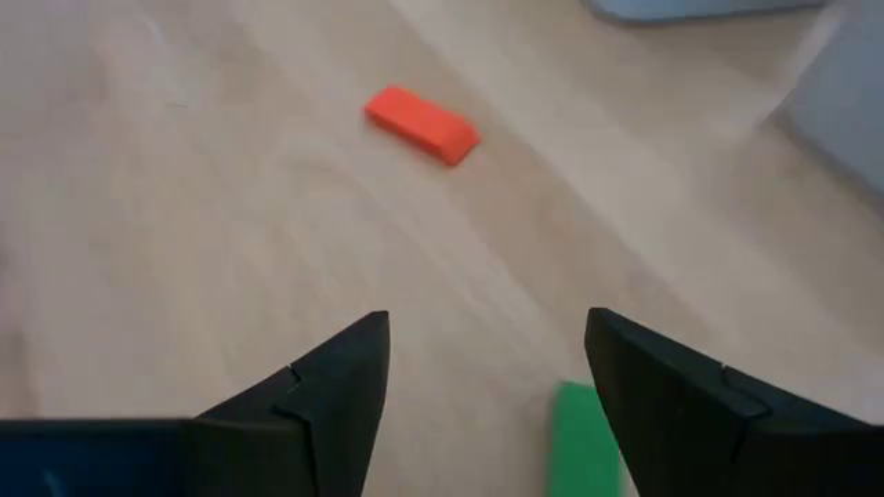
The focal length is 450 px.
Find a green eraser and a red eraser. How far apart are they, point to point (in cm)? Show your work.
Green eraser: at (587, 441), depth ≈ 12.9 cm
Red eraser: at (421, 122), depth ≈ 18.6 cm
Gap across the image ≈ 12.0 cm
Depth gap = 18.6 - 12.9 = 5.7 cm
Distance = sqrt(gap across the image^2 + depth gap^2) = sqrt(12.0^2 + 5.7^2) = 13.3 cm
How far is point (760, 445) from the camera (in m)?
0.055
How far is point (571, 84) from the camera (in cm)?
22.3
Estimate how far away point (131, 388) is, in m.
0.127
